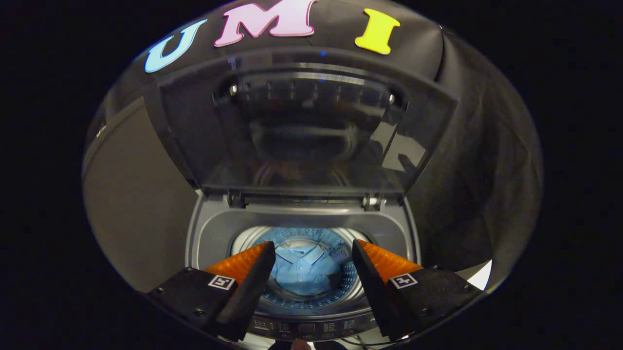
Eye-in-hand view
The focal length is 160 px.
depth of the lid at <306, 131> - 0.172 m
point <380, 188> depth from viewpoint - 0.260 m
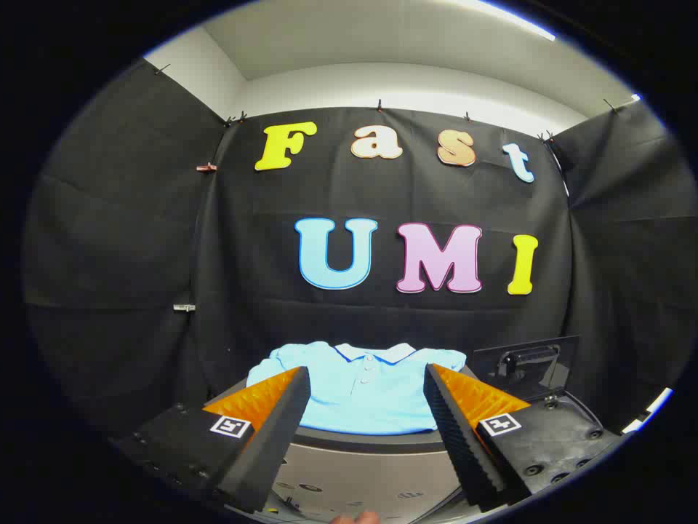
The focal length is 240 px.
depth of point <246, 243> - 0.965 m
the handle at <528, 364> depth from viewpoint - 0.412 m
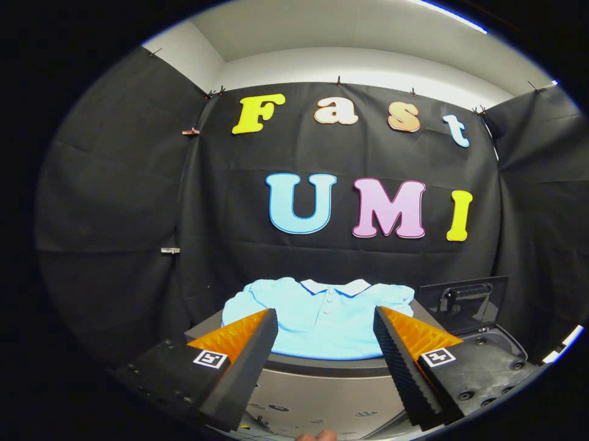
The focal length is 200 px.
depth of the handle at <463, 299> - 0.378 m
the white collar at <356, 288> depth from viewpoint - 0.394 m
